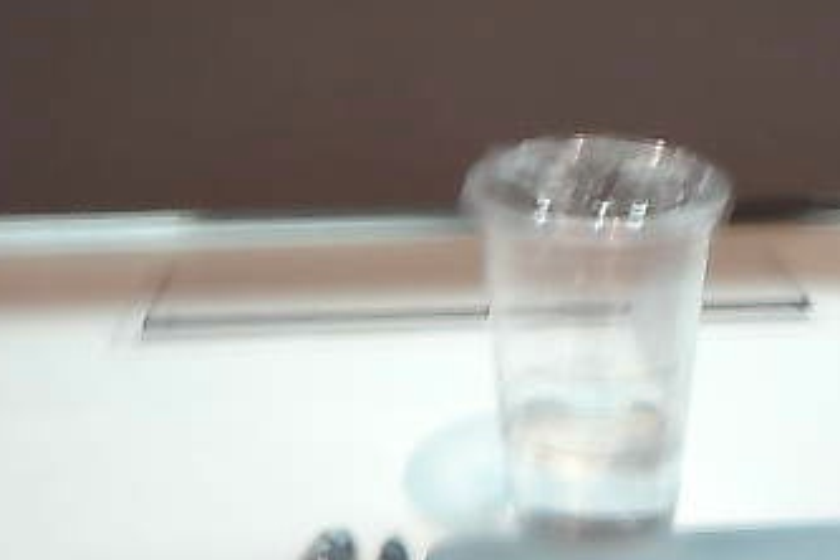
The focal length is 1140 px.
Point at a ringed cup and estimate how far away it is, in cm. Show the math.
Pixel: (594, 334)
Edge pixels: (596, 137), (596, 530)
Size in the image = 530 - 137 = 393 px
Real size ≈ 14.3 cm
Distance = focal length · real size / size in the image = 1140 · 14.3 / 393 = 41.5 cm
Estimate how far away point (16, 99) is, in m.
0.71
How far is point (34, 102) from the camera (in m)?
0.71
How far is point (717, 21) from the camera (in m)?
0.72
